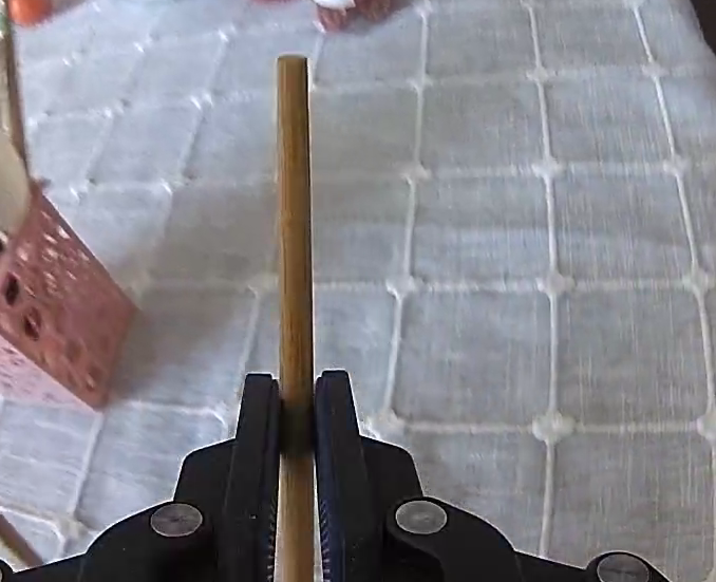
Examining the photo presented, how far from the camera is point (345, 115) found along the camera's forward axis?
1.236ft

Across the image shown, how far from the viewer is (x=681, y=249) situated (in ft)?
0.938

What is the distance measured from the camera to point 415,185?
340mm

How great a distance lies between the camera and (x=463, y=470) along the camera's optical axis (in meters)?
0.261

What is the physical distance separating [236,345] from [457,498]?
0.426ft

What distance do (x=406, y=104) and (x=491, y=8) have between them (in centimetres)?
10.1

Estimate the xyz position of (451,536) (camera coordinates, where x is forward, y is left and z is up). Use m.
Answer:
(0.079, -0.012, -0.031)

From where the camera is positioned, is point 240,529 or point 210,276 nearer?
point 240,529

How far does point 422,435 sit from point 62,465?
178 mm

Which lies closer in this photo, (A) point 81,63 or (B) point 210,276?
(B) point 210,276

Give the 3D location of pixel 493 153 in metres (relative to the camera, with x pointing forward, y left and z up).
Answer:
(0.340, -0.074, 0.072)

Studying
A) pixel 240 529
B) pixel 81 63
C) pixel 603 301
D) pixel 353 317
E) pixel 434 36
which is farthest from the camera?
pixel 81 63

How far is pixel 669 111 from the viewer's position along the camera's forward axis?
32.5cm

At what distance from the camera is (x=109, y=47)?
468mm

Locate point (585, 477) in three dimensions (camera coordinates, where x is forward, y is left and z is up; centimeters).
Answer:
(24.6, -9.3, -7.7)

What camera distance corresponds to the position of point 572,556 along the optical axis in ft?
0.758

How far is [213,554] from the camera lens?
0.077m

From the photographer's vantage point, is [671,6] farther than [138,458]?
Yes

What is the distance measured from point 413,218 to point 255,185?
9.6 cm

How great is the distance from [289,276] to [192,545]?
63 millimetres

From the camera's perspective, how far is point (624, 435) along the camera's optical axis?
0.251 m

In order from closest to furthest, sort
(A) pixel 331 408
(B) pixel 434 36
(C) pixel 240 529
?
(C) pixel 240 529, (A) pixel 331 408, (B) pixel 434 36

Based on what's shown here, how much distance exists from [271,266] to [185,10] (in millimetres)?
268
